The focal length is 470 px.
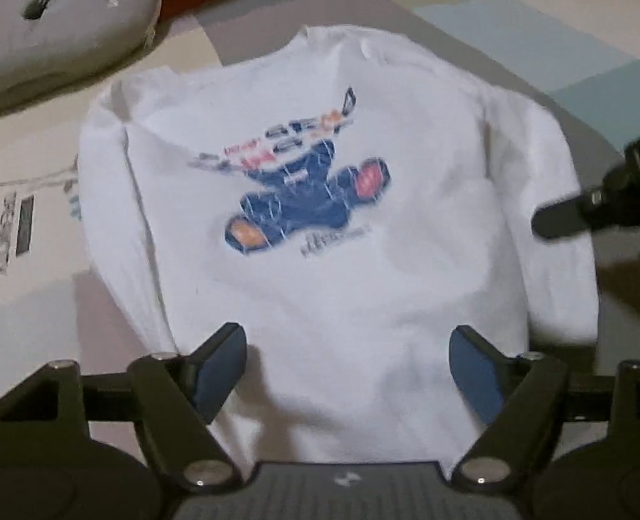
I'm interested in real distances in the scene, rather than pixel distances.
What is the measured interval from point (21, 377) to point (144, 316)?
0.126 m

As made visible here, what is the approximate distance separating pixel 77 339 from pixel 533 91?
415 mm

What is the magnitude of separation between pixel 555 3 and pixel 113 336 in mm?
648

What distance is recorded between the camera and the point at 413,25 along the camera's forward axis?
484 mm

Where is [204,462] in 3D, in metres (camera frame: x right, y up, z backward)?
(-0.017, -0.031, -0.065)

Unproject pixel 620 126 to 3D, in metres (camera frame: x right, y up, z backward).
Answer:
(0.258, 0.110, -0.334)

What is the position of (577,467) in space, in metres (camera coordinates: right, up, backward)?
(0.037, -0.032, -0.058)

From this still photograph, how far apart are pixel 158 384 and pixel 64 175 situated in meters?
0.363

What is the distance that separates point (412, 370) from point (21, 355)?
0.245 meters

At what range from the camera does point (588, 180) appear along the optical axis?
0.297 metres

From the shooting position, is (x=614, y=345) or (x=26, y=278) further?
(x=26, y=278)

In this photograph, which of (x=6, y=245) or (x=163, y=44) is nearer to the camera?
(x=6, y=245)

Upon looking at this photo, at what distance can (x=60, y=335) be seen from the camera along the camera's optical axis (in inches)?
10.51

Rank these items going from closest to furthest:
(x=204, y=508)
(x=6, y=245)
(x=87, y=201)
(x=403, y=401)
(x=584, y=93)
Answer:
(x=204, y=508), (x=403, y=401), (x=87, y=201), (x=6, y=245), (x=584, y=93)

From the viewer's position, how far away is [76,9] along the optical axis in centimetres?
49.1

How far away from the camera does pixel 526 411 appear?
0.250ft

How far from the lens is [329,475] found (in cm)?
6.3

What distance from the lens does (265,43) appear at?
0.486 m

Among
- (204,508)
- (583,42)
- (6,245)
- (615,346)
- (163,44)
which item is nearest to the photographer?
(204,508)

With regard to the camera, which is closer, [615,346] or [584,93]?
[615,346]

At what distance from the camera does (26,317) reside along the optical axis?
10.91 inches

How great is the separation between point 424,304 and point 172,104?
13.15 inches

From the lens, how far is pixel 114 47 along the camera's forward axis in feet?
1.595
